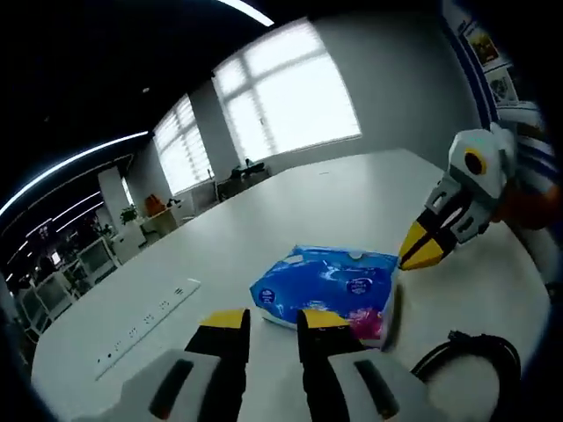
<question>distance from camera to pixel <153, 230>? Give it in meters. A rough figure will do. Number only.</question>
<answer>3.0</answer>
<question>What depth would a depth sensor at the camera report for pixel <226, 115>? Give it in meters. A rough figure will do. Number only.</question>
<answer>2.5</answer>
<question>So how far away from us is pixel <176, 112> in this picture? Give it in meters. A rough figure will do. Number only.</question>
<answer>3.0</answer>
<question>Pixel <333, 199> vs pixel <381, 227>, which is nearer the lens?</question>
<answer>pixel <381, 227></answer>
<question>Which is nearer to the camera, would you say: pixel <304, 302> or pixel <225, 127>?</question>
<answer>pixel <304, 302></answer>
